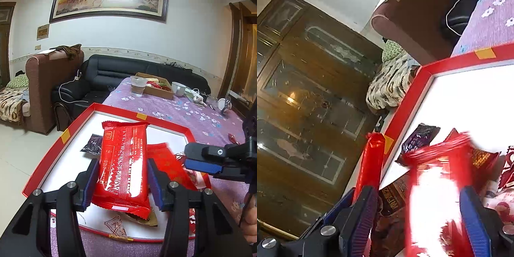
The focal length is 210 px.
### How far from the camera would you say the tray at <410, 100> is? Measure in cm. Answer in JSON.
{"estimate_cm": 31.6}

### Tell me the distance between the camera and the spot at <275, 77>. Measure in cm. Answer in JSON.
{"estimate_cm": 271.0}

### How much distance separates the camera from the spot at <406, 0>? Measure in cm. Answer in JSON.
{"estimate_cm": 114.5}

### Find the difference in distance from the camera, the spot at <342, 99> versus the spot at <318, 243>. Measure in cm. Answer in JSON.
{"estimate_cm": 302.5}

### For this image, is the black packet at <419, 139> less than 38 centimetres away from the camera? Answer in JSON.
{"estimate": true}

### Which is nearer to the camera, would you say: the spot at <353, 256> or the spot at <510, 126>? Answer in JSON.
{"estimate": "spot at <353, 256>"}

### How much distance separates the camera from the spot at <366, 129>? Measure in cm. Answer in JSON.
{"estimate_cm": 321.9}

